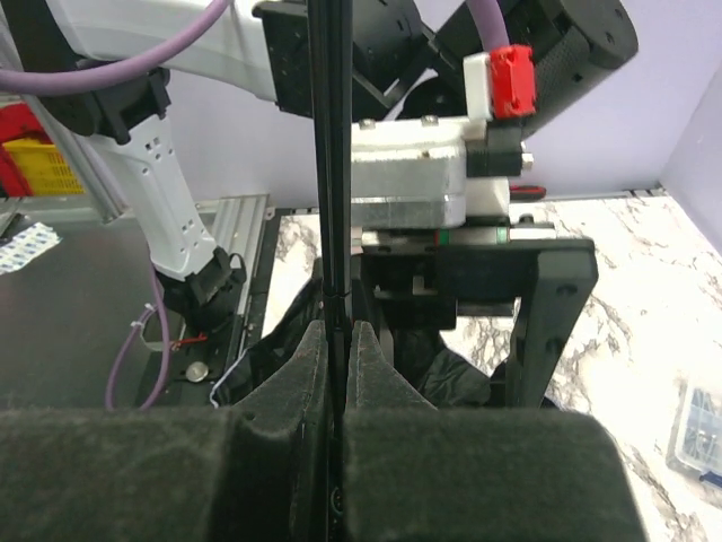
Q: Give the depth of the surface at column 168, row 159 relative to the camera. (Unit: centimetres)
A: 44.4 centimetres
Q: Check: the surface at column 261, row 20 nearer than 13 centimetres to camera?
A: no
Q: Find the real distance, not the image one, between the surface at column 688, row 102 and the surface at column 549, row 41. (Unit: centimetres)
A: 74.3 centimetres
Q: How much is the distance from the surface at column 574, row 68 to the surface at column 168, row 159 (centimetres)?
A: 38.8 centimetres
